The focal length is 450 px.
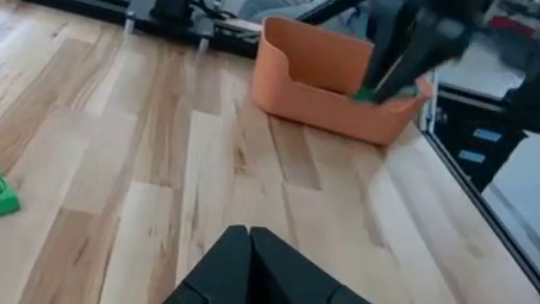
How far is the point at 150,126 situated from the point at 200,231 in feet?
0.471

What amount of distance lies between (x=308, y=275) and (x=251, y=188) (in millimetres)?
323

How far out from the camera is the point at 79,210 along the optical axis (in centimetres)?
30.6

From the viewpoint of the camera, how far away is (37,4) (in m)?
0.594

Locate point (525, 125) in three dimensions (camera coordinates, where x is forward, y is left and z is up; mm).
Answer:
(779, -406, 42)

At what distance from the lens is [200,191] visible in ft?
1.221

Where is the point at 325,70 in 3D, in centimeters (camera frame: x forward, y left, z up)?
(63.7, -7.3, 11.0)

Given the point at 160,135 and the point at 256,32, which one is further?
the point at 256,32

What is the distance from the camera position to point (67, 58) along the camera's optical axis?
494mm

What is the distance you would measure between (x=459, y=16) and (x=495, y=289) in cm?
22.3

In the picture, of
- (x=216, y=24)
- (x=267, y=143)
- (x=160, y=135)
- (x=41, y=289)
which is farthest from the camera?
(x=216, y=24)

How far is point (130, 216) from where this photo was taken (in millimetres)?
318

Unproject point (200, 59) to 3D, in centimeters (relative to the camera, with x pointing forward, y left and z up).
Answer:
(61.2, 9.5, 12.5)

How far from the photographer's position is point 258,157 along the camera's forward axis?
0.448 metres

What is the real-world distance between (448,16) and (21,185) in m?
0.325

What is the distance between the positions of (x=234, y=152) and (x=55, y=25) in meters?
0.311

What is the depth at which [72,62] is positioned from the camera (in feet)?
1.601

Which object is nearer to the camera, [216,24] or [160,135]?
[160,135]

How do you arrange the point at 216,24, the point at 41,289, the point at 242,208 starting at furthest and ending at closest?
the point at 216,24, the point at 242,208, the point at 41,289

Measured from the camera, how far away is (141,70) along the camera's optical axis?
0.527m

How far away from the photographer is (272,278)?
78 millimetres

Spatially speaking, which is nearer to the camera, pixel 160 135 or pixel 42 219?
pixel 42 219
